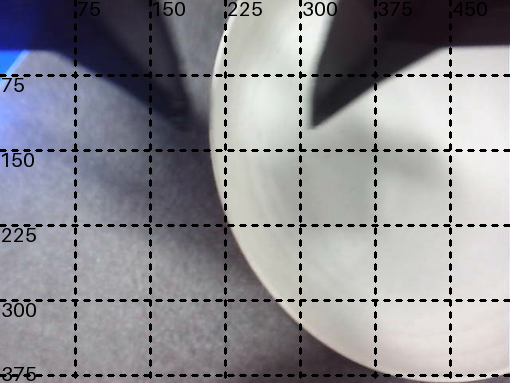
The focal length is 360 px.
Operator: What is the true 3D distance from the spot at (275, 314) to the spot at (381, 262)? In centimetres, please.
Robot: 5.0
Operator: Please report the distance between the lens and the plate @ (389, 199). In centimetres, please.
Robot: 15.7
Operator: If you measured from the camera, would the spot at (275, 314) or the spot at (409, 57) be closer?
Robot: spot at (409, 57)
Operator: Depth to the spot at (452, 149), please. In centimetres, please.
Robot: 16.5
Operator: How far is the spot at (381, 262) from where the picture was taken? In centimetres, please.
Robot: 15.4
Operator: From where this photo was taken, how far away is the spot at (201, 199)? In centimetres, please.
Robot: 14.9
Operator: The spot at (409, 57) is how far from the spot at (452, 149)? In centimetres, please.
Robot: 10.0
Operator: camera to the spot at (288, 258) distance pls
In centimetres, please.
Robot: 14.4
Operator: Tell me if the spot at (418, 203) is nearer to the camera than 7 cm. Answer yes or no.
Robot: No
